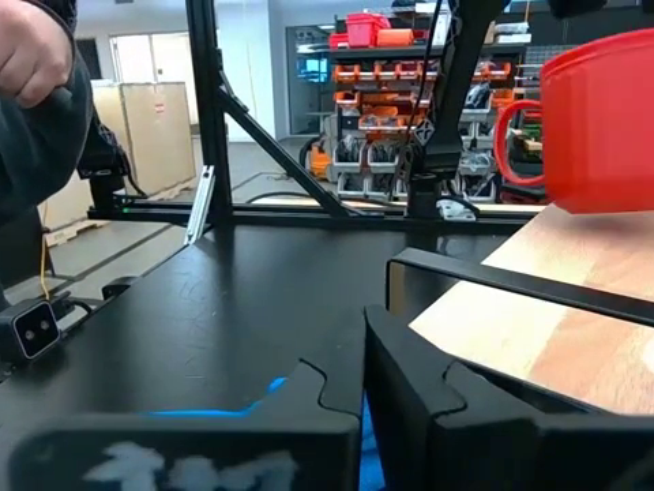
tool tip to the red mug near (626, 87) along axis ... 0.15 meters
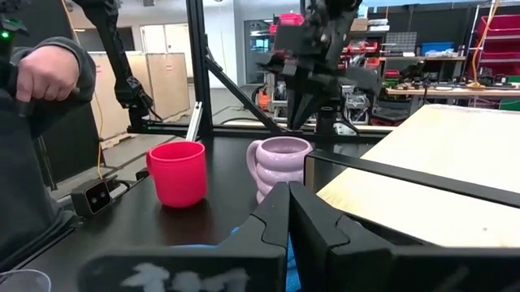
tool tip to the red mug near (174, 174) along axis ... 0.26 meters
